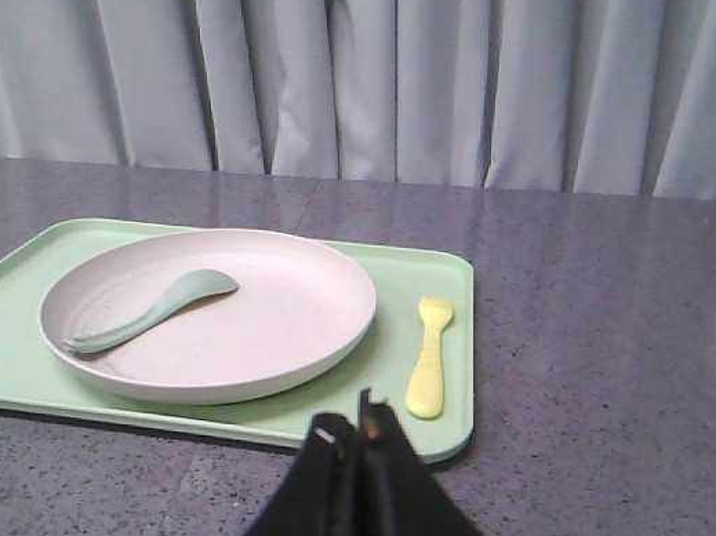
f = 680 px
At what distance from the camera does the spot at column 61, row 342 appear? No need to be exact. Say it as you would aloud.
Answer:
Forty-three centimetres
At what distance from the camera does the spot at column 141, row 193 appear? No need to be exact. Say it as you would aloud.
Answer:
Seventy-four centimetres
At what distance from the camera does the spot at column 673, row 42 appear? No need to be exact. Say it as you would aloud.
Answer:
Seventy-three centimetres
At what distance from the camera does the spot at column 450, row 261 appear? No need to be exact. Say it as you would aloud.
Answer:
Fifty-nine centimetres
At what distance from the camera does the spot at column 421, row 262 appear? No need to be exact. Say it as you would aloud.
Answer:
Fifty-nine centimetres
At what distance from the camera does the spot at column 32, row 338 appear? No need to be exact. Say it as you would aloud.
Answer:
Forty-six centimetres
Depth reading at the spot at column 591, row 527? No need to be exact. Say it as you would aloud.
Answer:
Thirty-three centimetres
